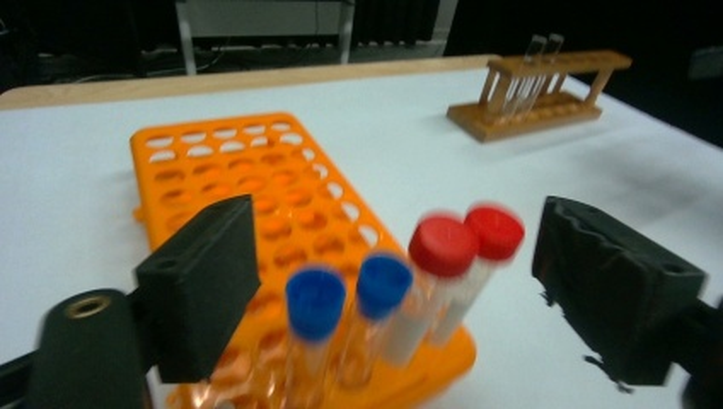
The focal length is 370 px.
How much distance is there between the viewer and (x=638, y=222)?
1.159ft

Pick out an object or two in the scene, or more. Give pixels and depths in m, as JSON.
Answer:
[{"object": "capped tubes", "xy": [408, 282], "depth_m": 0.111}]

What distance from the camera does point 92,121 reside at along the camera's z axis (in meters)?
0.348

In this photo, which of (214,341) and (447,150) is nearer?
(214,341)

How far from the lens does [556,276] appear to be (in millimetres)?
87

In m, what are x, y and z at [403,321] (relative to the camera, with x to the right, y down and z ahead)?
(0.015, 0.042, 0.136)

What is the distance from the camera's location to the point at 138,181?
227 millimetres

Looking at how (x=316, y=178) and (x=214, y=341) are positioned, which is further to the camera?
(x=316, y=178)

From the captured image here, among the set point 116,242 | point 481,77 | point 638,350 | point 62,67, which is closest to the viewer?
point 638,350

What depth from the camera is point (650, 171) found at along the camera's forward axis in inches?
17.16

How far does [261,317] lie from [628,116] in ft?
2.054

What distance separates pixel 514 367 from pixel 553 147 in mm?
315

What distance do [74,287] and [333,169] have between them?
0.174 meters

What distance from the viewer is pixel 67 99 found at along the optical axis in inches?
15.93

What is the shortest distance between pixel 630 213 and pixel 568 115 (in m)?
0.187

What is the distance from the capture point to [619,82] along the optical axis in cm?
102.5

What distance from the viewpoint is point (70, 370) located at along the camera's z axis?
4.8 cm

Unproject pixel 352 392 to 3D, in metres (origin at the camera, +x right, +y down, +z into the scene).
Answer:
(-0.004, 0.076, 0.149)
